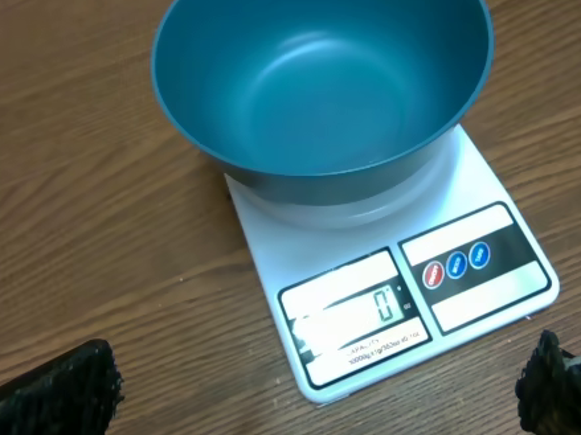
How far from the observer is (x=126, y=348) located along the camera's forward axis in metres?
0.259

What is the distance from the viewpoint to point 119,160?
325 millimetres

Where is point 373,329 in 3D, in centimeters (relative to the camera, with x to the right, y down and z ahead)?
(4.4, 5.9, 22.4)

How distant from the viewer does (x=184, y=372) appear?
9.72 inches

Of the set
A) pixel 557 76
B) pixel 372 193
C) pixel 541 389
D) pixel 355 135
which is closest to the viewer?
pixel 541 389

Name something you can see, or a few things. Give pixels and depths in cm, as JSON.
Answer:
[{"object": "scale", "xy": [486, 258], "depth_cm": 22.9}]

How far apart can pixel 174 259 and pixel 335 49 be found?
0.174 metres

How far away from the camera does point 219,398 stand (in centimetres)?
23.7

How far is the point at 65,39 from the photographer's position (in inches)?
15.70

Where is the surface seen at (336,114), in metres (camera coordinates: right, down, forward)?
(0.030, -0.065, 0.271)

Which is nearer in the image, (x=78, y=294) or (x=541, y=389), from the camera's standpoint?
(x=541, y=389)

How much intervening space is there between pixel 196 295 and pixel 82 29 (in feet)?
0.940

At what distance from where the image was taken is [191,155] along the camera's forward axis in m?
0.316

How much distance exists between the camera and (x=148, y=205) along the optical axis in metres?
0.302

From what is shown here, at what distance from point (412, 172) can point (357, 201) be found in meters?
0.031

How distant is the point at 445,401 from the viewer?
217 mm

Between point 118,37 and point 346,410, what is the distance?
357 millimetres

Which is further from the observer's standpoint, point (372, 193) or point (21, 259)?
point (21, 259)
